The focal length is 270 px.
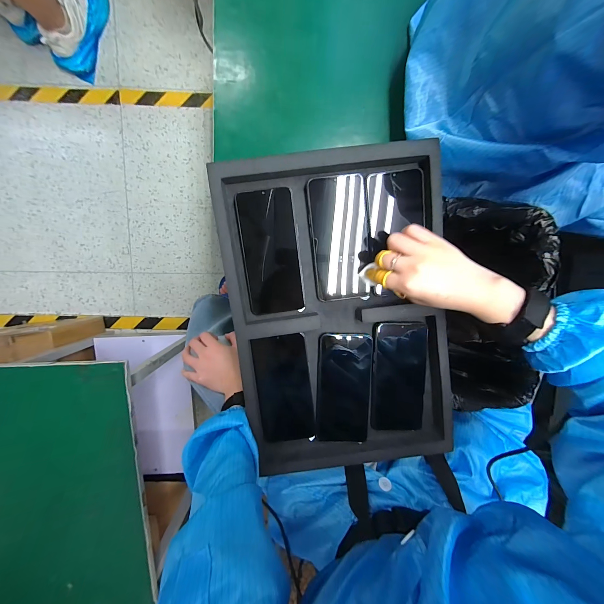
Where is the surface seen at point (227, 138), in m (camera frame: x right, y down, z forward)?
(-0.119, -0.261, 0.425)

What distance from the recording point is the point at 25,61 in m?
0.831

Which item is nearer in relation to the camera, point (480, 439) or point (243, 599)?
point (243, 599)

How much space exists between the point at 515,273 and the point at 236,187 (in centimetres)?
44.1

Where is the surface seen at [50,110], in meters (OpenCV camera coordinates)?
(-0.801, -0.611, 0.851)

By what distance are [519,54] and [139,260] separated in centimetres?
103.1

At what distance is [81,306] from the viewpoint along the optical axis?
37.07 inches

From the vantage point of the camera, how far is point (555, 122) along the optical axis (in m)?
0.315

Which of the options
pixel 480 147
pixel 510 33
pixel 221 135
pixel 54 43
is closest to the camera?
pixel 510 33

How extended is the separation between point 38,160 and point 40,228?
0.218 meters

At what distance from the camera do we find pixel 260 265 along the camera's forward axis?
0.798 m

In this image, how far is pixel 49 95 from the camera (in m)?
0.843

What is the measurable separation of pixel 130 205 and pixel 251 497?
0.968m

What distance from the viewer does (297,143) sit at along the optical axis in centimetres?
43.7

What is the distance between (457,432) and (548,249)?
0.316 m

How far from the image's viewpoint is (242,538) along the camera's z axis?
256 millimetres

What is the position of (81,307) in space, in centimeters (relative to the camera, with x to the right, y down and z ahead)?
(-77.9, 2.0, 94.1)

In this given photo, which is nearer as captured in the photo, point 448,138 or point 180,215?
point 448,138

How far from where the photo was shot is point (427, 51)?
36.7cm

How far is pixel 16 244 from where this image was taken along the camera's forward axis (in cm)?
89.4

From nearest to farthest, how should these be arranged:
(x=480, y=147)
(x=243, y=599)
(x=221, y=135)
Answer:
(x=243, y=599) < (x=480, y=147) < (x=221, y=135)

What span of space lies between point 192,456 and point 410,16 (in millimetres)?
743

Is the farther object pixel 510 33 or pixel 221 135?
pixel 221 135
